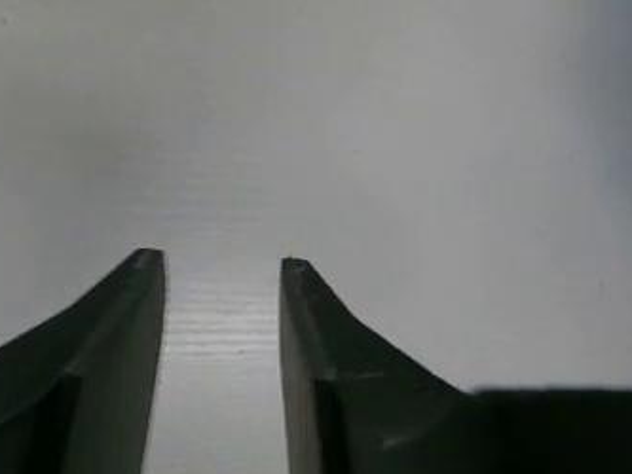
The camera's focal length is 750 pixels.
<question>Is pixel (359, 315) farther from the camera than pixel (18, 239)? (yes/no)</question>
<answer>yes</answer>
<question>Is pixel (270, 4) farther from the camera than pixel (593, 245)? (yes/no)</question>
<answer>no</answer>
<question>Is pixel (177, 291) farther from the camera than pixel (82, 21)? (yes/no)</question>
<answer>yes</answer>
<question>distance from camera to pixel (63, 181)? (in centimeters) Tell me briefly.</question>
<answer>About 26.0 centimeters from the camera.</answer>
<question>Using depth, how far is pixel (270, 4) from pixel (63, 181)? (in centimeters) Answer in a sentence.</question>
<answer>I get 10.3 centimeters.</answer>
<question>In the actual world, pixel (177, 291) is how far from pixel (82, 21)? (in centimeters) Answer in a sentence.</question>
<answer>It comes to 11.2 centimeters.</answer>
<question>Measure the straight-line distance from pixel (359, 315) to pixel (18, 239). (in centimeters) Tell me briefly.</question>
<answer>Somewhere around 16.2 centimeters.</answer>
